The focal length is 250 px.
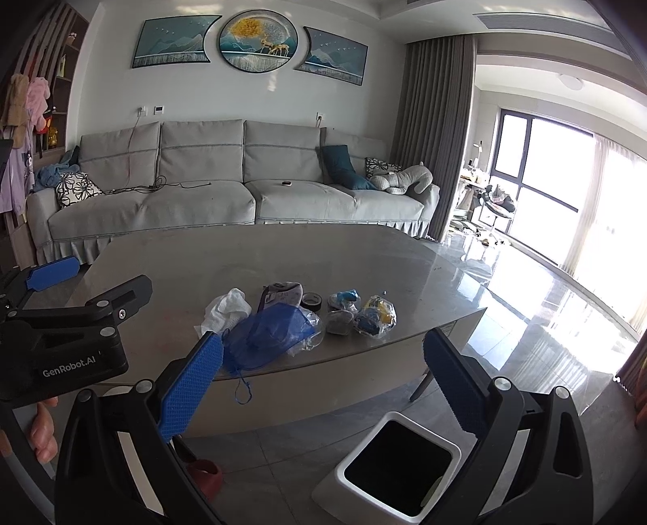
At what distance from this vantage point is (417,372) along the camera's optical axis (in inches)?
23.26

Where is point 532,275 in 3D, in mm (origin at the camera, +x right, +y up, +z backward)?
(2410, -111, -2105)

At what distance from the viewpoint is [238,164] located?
178.4 centimetres

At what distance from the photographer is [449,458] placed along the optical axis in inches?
13.27

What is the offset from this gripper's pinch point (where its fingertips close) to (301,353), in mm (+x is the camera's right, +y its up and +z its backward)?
(-38, -108, -264)

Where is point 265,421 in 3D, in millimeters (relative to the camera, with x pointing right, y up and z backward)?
(-114, -305, -409)

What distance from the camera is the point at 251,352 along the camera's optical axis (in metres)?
0.345

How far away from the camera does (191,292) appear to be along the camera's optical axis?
48.5 cm

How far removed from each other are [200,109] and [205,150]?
478 millimetres

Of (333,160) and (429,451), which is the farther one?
(333,160)

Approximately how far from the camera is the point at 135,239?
66.2cm

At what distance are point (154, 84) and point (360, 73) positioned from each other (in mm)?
2058

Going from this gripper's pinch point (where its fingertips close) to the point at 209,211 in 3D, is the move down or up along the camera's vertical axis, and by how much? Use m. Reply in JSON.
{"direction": "up", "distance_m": 0.348}

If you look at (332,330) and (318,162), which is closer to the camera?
(332,330)

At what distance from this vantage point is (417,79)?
2.091 metres

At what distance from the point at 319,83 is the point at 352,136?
2.167 ft

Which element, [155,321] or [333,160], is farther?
[333,160]

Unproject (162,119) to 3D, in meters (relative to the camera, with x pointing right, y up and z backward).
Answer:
(-1.373, 1.252, -1.516)

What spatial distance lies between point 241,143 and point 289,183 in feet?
2.059

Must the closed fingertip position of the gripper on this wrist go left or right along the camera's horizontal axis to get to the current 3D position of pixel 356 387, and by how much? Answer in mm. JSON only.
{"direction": "right", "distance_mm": 67}

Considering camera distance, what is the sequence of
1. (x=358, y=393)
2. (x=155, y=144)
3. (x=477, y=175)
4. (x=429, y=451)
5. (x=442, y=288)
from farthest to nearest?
1. (x=477, y=175)
2. (x=155, y=144)
3. (x=442, y=288)
4. (x=358, y=393)
5. (x=429, y=451)

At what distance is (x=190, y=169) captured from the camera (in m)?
1.582

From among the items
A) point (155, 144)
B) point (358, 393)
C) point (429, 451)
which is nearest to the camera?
point (429, 451)

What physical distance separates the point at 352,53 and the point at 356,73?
24.5 cm

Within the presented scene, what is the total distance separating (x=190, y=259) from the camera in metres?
0.604

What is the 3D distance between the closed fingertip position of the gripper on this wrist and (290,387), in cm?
30.4

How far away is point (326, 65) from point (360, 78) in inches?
16.65
